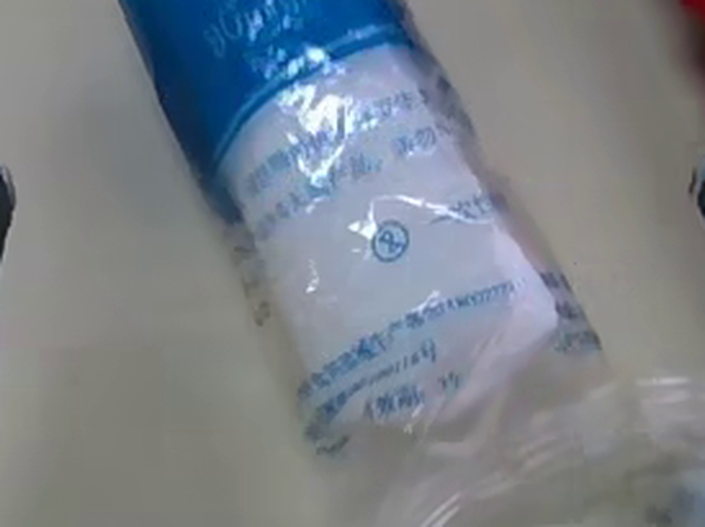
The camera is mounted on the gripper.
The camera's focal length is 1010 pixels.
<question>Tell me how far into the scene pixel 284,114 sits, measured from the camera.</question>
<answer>Pixel 284,114 sits about 13.5 cm away.</answer>
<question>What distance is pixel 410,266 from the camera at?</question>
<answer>Maybe 13.1 cm.</answer>
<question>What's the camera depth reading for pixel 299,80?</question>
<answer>It's roughly 13.6 cm from the lens.</answer>
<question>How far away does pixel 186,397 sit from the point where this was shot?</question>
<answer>Estimated at 13.5 cm.</answer>
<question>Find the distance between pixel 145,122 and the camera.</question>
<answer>I'd estimate 15.1 cm.</answer>
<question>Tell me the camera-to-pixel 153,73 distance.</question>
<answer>It's roughly 14.8 cm from the lens.</answer>
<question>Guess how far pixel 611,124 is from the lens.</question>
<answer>It's 17.0 cm away.</answer>
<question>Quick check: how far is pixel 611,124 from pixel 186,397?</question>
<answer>Close to 8.5 cm.</answer>
